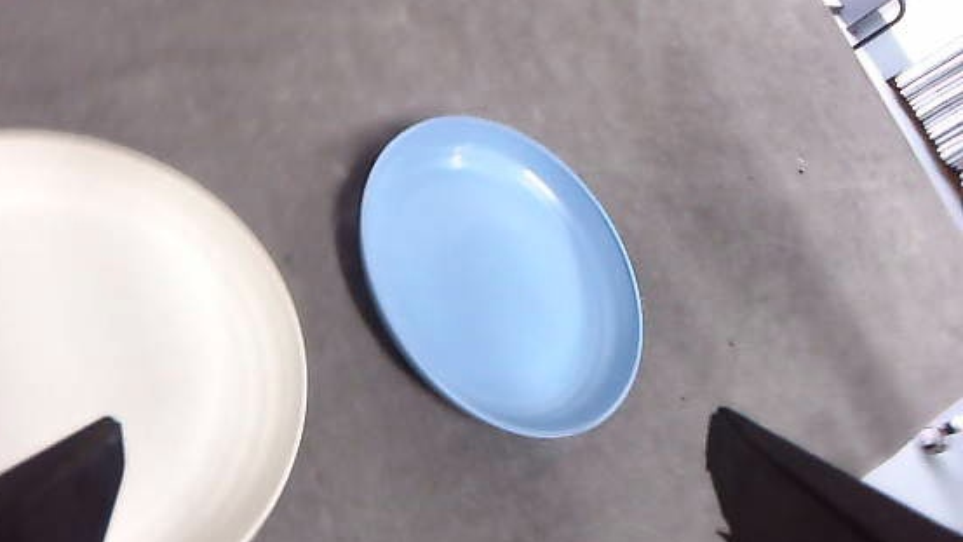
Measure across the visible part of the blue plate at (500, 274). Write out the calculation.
True size ≈ 19.5 cm
Opposite edges: (423, 123), (577, 431)
Size in the image = sqrt((577 - 423)^2 + (431 - 123)^2) = 344 px
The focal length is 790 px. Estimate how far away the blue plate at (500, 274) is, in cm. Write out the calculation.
Distance = focal length * true size / size in the image = 790 * 19.5 / 344 = 44.8 cm
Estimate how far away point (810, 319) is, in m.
0.651
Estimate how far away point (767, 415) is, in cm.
56.6
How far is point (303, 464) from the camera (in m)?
0.364
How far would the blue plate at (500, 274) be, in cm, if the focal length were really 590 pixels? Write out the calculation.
Distance = focal length * true size / size in the image = 590 * 19.5 / 344 = 33.4 cm
